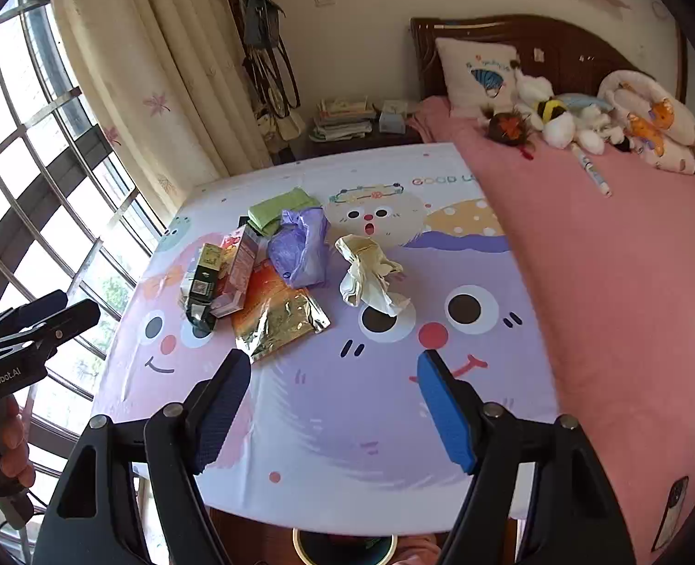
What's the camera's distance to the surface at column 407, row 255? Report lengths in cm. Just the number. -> 38.3
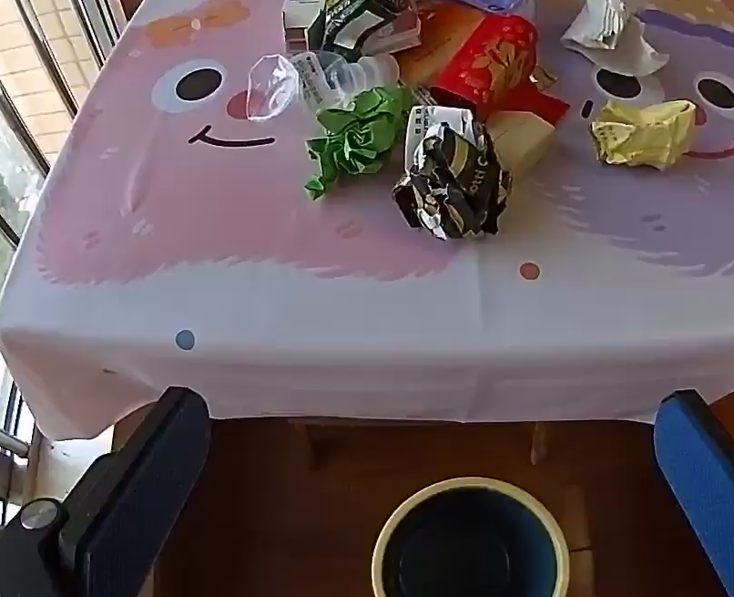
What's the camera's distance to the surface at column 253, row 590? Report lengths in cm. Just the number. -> 84.3
